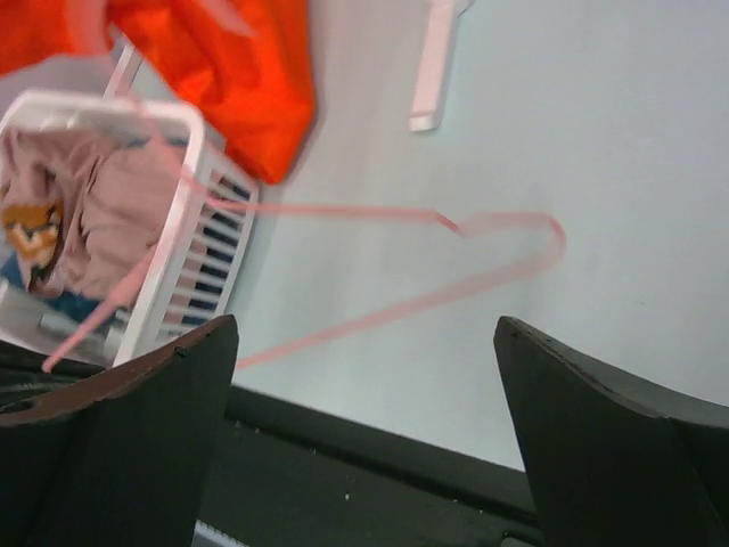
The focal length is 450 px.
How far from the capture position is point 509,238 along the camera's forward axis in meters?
0.44

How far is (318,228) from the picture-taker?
0.54 m

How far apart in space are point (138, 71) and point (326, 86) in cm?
41.2

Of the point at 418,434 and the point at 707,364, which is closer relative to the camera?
the point at 707,364

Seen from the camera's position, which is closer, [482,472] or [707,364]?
[707,364]

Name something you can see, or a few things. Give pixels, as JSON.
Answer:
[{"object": "pink wire", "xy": [376, 210]}]

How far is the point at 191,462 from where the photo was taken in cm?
11.2

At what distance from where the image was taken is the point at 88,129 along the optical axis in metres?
0.55

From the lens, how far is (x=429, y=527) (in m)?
0.41

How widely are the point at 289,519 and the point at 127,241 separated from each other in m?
0.35

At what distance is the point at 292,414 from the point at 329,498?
0.10 meters

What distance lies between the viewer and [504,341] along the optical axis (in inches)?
5.66

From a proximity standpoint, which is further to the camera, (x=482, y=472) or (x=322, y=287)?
(x=322, y=287)

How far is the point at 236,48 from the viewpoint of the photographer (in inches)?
19.36

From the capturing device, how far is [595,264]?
0.40m

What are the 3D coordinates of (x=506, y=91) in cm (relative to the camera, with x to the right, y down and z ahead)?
(14.6, -19.8, 47.5)

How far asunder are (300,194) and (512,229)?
263 millimetres

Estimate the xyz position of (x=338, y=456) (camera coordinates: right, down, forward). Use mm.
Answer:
(-32, 187, 461)
